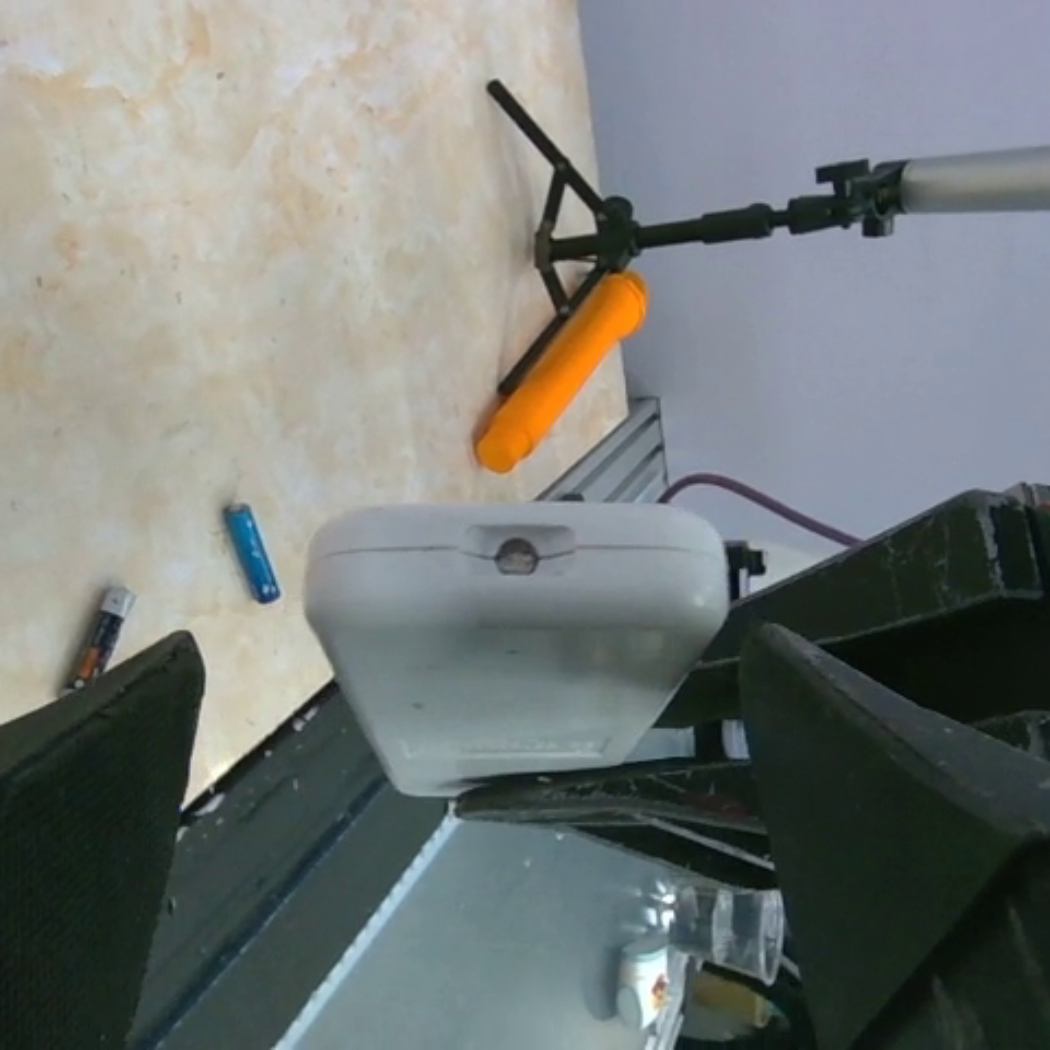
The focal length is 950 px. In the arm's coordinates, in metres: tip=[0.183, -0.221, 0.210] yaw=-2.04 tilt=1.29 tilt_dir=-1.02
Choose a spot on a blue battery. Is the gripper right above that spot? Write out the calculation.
Blue battery: at (239, 519)
Spot straight below the gripper: (476, 647)
Gap right in the picture ≈ 0.151 m (as if seen from straight overhead; perspective puts the point's pixel left of the landing spot)
Gap up in the picture ≈ 0.042 m
Picture right, in the arm's axes = (cos(yaw), sin(yaw)) = (cos(-2.04), sin(-2.04)) = (-0.452, -0.892)
Picture up, in the arm's axes = (-sin(yaw), cos(yaw)) = (0.892, -0.452)
Move = gap right * picture right + gap up * picture up = 0.151 * (-0.452, -0.892) + 0.042 * (0.892, -0.452) = (-0.031, -0.154) m
Target = tip + move = (0.183, -0.221) + (-0.031, -0.154) = (0.152, -0.375) m
Distance to move = sqrt((-0.031)^2 + (-0.154)^2) = 0.157 m
Lined up (within 0.02 m)? 0.157 >= 0.02, so no
